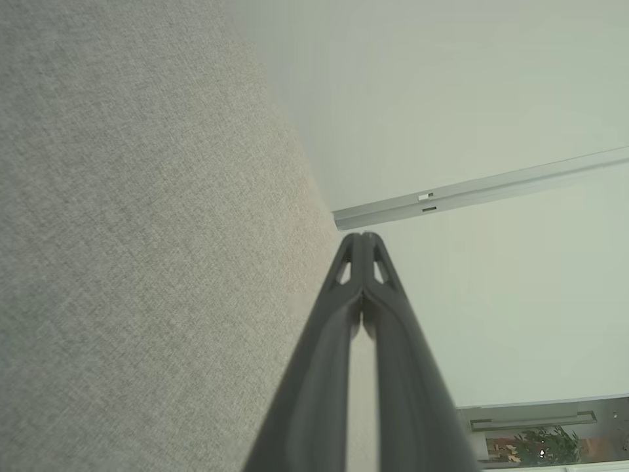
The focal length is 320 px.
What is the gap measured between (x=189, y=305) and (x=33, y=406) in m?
0.076

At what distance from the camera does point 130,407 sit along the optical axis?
0.147 metres

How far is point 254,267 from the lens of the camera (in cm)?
24.3

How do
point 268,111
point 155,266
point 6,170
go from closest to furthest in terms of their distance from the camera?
1. point 6,170
2. point 155,266
3. point 268,111

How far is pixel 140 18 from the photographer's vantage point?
19.1cm

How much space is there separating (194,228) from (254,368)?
10.1 cm

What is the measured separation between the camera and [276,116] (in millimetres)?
331

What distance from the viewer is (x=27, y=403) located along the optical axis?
11.6 cm

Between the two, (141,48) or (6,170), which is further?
(141,48)

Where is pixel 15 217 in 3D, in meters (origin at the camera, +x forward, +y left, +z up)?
(0.122, 0.106, 0.007)

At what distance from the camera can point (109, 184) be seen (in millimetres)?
156

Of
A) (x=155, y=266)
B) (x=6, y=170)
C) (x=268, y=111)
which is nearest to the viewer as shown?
(x=6, y=170)

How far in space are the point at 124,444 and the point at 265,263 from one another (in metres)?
0.139

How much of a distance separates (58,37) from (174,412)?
181 mm

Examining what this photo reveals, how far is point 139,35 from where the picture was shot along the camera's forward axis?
0.613ft

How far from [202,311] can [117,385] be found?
2.19 inches

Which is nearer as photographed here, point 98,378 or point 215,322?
point 98,378

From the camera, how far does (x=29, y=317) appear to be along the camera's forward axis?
0.121m

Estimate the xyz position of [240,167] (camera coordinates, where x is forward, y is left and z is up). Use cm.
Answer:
(25.3, 5.6, 5.3)

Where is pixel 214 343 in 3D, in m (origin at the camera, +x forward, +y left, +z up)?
(0.196, 0.057, -0.062)

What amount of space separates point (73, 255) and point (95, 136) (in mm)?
56

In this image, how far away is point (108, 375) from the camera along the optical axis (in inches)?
5.57

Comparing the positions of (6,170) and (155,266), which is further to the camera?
(155,266)
